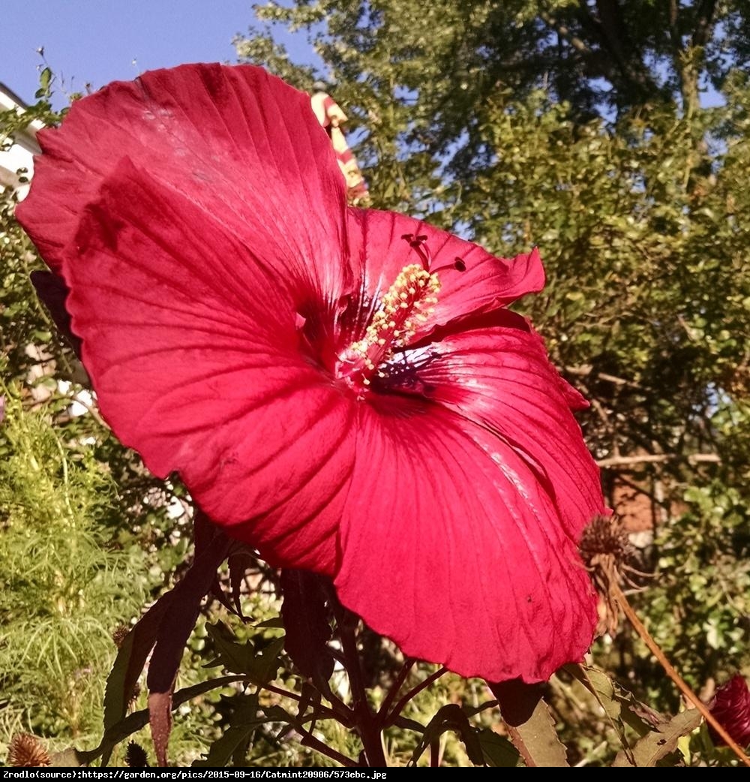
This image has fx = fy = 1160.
Of the large red petal at x=210, y=368 and the flower center at x=391, y=326, which lies nearer to the camera? Answer: The large red petal.
Of point x=450, y=307 and point x=185, y=151, which lies nearer to the camera? Answer: Point x=185, y=151.
Of the hibiscus leaf at x=180, y=636 and point x=359, y=282, which lies nearer to the camera? Answer: The hibiscus leaf at x=180, y=636.
The serrated leaf at x=142, y=717 closer than 60 centimeters to the lens? True or false? Answer: True.
Camera-to-point x=510, y=581 range? In cm, please. Answer: 30.4 centimeters.
